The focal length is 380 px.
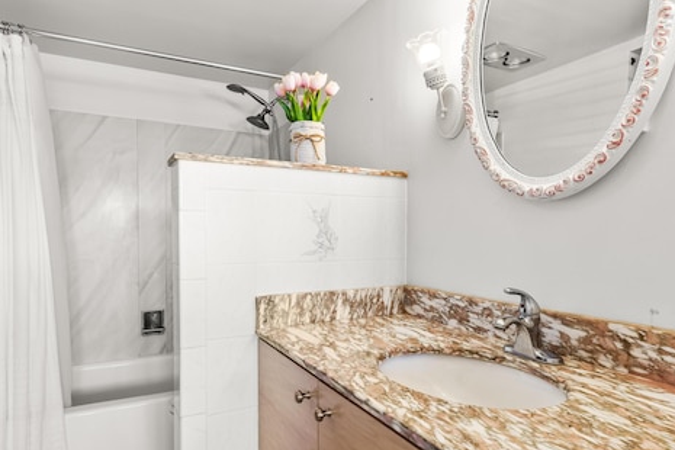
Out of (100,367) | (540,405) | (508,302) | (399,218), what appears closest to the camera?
(540,405)

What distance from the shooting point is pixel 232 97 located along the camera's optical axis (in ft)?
8.95

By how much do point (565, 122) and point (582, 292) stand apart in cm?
43

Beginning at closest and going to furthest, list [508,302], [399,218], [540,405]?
[540,405]
[508,302]
[399,218]

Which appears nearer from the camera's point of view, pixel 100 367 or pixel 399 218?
pixel 399 218

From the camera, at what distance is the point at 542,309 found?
1049 mm

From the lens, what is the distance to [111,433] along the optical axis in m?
1.68

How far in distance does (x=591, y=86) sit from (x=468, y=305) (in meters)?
0.68

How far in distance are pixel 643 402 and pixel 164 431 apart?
6.21ft

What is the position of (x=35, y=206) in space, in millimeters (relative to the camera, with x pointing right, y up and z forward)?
(-1281, 76, 1551)

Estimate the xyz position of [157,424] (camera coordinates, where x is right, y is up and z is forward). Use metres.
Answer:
(-0.87, -0.96, 1.76)

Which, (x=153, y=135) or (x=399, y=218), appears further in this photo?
(x=153, y=135)

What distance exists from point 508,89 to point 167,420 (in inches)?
78.6

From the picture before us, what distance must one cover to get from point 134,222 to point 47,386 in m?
1.17

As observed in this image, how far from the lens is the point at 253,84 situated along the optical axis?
2718 millimetres

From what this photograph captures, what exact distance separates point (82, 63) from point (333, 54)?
156cm

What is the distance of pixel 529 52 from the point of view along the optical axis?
112 centimetres

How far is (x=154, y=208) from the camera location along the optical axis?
2499mm

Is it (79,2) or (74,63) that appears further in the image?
(74,63)

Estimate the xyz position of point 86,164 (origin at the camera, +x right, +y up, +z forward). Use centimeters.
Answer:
(-157, 37, 232)

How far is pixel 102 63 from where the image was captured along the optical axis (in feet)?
7.68

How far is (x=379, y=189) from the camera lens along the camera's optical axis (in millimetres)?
1500

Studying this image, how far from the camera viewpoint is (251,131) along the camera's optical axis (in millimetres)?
2806
